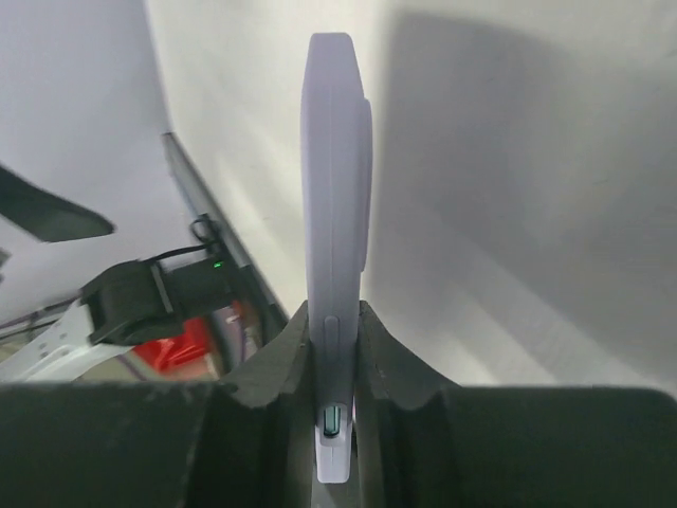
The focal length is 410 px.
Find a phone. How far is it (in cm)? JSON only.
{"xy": [336, 159], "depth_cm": 7.7}
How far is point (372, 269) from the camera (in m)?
0.199
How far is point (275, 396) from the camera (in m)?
0.068
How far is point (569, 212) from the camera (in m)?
0.103
